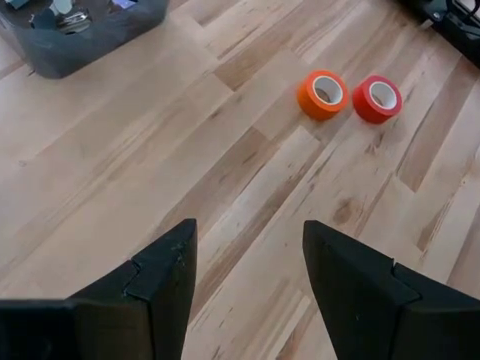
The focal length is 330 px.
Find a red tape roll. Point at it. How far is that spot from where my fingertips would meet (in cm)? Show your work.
Where the fingertips would meet: pixel (251, 239), depth ≈ 11.0 cm
Red tape roll: pixel (377, 100), depth ≈ 45.0 cm
Forward = object depth - fingertip depth = 45.0 - 11.0 = 34.0 cm
Right of the fingertips ≈ 20.8 cm
Down from the fingertips ≈ -13.4 cm
Total distance = √(forward² + right² + down²) = √(34.0² + 20.8² + (-13.4)²) = 42.0 cm
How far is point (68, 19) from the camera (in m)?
0.336
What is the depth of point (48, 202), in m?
0.311
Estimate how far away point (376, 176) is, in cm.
42.6
